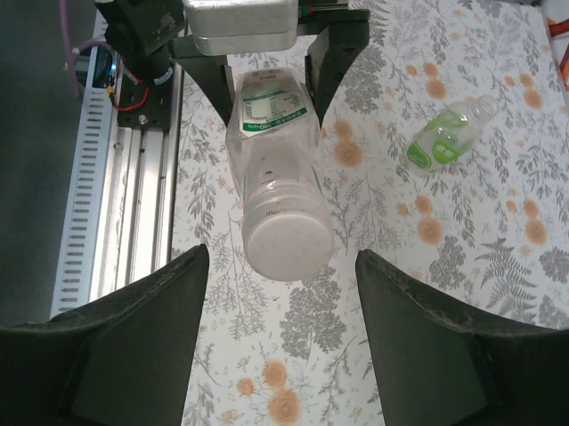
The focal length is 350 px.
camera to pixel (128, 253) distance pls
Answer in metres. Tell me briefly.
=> The distance from the camera to pixel (128, 253) is 0.449m.
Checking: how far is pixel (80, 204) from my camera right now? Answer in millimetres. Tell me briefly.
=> The depth of pixel (80, 204) is 453mm.
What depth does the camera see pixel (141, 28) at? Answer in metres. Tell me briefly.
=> The distance between the lens and pixel (141, 28) is 0.396m.
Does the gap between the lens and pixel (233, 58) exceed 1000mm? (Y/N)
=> N
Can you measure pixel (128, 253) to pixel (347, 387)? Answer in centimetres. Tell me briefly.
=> A string stretched from pixel (128, 253) to pixel (347, 387) would measure 33.3cm.
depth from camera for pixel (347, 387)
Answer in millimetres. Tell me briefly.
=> The range from the camera to pixel (347, 387) is 454mm.
